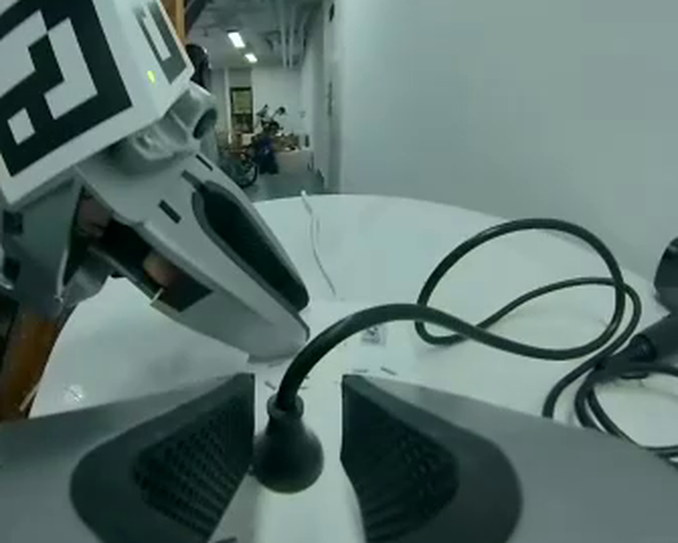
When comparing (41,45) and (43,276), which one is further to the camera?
(43,276)

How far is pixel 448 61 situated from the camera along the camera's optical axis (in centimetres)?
69.9

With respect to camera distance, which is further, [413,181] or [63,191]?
[413,181]

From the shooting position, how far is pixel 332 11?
207.2 cm

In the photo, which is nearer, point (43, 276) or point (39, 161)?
point (39, 161)

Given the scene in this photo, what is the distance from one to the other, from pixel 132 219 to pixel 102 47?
65 mm

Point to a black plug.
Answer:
[290,450]

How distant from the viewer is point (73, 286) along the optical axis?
113mm

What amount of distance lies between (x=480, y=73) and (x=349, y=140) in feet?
4.962

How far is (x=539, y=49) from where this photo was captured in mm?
407

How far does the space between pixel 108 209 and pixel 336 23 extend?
2725mm

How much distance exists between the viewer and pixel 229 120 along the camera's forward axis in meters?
3.869

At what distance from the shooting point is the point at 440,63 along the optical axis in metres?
0.739

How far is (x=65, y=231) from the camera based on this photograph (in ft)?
0.310

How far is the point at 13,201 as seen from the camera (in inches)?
3.02

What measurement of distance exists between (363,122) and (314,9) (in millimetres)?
2610

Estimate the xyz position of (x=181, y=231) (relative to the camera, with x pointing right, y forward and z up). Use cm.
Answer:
(-6.6, 11.6, 1.5)

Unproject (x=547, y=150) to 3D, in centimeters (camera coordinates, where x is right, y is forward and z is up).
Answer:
(35.9, 45.2, 18.8)
